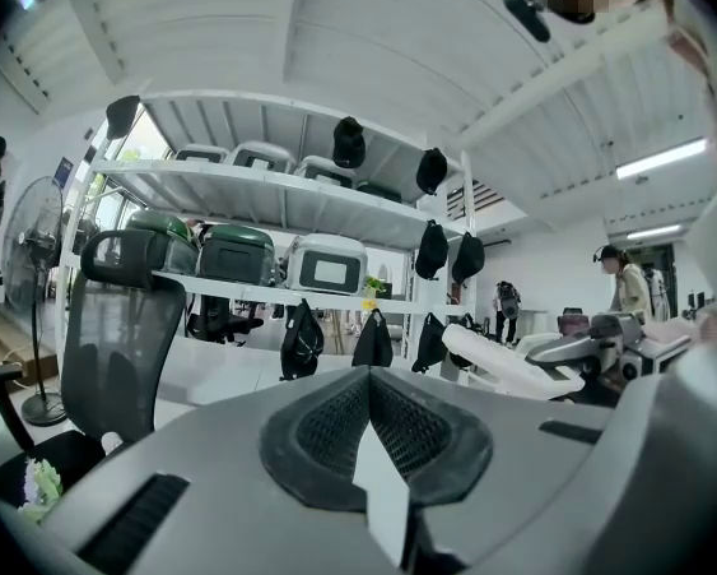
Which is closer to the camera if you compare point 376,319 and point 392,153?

point 376,319

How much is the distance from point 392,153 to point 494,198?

3616 mm

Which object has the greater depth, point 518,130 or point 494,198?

point 494,198

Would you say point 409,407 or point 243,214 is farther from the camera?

point 243,214

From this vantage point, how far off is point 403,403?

81 mm

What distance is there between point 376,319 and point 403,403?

617 mm

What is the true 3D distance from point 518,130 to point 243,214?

2698 mm

